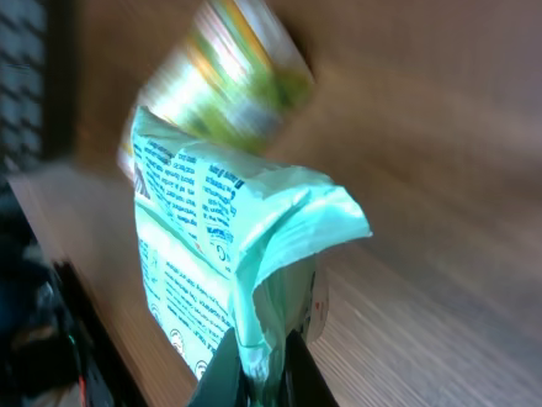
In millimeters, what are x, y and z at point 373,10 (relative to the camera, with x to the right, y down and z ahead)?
(51, -96, 201)

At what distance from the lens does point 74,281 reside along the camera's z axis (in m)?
0.528

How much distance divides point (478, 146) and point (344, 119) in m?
0.071

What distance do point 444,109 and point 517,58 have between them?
33 millimetres

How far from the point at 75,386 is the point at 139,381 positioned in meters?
0.100

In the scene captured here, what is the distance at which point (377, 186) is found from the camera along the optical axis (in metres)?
0.203

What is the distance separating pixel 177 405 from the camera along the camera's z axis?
1.156ft

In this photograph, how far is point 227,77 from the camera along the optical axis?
0.699 ft

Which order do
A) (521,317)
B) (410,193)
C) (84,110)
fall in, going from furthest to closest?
(84,110) > (410,193) > (521,317)

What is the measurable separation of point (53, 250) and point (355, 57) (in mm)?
568

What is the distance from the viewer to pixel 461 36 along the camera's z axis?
0.562ft

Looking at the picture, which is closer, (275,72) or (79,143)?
(275,72)

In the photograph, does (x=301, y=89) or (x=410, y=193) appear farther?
(x=301, y=89)

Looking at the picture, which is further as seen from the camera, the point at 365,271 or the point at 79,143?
the point at 79,143

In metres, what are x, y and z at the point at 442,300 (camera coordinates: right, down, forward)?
(0.078, 0.044, 0.182)

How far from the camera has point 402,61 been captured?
0.626 ft

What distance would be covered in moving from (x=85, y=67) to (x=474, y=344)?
497mm

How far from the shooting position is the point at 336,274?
0.732 feet

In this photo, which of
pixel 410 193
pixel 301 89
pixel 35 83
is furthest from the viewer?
pixel 35 83

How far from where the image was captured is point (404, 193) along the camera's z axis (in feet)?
0.633

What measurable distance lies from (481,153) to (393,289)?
0.076 m

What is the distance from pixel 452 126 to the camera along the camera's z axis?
0.176 meters

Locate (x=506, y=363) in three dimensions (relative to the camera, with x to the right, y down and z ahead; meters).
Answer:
(0.096, 0.065, 0.164)
